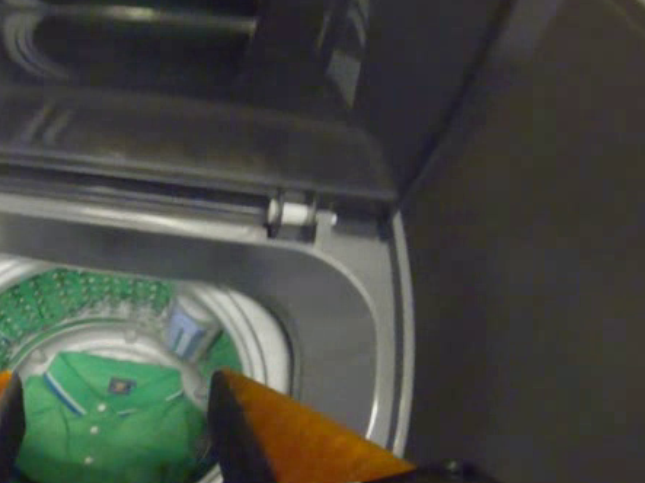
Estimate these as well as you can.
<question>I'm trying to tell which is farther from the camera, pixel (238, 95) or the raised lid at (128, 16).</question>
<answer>pixel (238, 95)</answer>
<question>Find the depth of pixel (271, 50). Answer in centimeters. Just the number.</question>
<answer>19.5</answer>
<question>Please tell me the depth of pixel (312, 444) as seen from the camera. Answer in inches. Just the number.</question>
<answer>4.7</answer>
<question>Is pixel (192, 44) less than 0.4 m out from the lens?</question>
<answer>Yes</answer>
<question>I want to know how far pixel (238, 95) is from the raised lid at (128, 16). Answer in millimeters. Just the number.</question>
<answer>67</answer>
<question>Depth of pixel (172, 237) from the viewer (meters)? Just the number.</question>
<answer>0.229</answer>
